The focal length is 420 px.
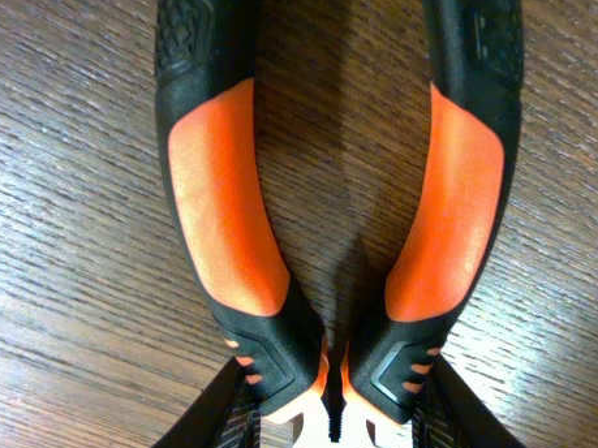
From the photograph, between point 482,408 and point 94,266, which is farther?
point 94,266

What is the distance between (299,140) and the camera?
0.07 metres

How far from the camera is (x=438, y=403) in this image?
0.07m

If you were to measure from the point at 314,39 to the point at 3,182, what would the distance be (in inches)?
2.59

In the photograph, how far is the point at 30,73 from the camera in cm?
7.7

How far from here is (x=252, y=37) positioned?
0.205 ft

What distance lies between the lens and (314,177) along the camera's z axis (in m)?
0.08

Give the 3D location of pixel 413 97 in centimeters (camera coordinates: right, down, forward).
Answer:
(1.9, -2.1, 7.0)

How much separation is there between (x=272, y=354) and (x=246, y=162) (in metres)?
0.03

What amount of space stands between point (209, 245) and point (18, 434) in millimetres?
97

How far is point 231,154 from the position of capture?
6.4cm

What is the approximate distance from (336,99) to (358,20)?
0.042ft

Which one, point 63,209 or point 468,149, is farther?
point 63,209

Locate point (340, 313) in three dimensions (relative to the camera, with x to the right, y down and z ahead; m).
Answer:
(0.009, 0.019, 0.091)

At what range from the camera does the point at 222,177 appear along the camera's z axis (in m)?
0.06

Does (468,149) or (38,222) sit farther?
(38,222)

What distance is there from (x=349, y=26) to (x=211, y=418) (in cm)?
6.4

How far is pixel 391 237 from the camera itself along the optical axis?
8.2 centimetres

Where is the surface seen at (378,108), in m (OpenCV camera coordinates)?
(0.014, -0.020, 0.071)

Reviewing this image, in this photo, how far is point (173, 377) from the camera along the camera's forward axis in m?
0.10

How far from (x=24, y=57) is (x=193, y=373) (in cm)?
7.3
